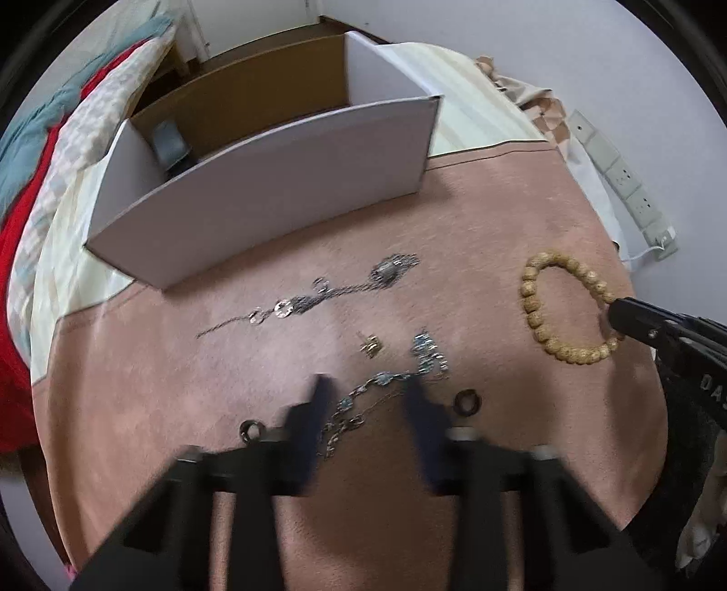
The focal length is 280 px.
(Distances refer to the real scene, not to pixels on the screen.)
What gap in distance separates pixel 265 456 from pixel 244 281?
10.5cm

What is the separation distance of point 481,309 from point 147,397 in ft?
0.665

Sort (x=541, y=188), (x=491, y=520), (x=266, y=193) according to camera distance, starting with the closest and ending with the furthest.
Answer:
(x=491, y=520), (x=266, y=193), (x=541, y=188)

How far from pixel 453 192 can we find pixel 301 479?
17.3 cm

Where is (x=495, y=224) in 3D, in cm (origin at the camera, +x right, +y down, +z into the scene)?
(8.1, -5.3, 15.5)

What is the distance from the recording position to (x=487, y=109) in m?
0.193

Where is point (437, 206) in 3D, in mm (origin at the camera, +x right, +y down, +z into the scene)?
(44, -62, 159)

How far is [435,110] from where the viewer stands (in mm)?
101

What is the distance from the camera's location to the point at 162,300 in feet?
0.471

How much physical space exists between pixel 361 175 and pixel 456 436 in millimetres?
124

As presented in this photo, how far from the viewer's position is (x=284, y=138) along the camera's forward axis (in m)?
0.091

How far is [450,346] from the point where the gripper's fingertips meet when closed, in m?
0.046

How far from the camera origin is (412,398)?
9.9 centimetres

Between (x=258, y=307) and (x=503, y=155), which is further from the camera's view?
(x=503, y=155)

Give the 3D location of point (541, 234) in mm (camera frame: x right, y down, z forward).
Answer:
(117, -49, 154)

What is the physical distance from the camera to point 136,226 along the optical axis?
0.090 metres

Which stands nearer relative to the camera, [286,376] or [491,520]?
[491,520]

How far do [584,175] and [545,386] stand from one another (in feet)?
2.267

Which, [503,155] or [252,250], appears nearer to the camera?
[252,250]

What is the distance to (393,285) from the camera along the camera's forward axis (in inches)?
5.68

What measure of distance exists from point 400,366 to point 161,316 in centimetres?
14.7

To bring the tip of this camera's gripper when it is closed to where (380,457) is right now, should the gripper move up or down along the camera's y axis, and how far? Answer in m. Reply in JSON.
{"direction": "down", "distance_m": 0.036}

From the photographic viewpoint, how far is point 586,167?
480 mm

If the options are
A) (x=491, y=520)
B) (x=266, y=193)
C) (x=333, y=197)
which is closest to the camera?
(x=491, y=520)

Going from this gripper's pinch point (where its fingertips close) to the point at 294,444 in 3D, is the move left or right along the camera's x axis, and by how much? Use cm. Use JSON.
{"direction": "left", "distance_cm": 2.1}

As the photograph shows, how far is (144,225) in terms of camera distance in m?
0.093

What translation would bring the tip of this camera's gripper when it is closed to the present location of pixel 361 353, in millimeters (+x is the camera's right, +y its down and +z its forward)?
(-1, -13, 4)
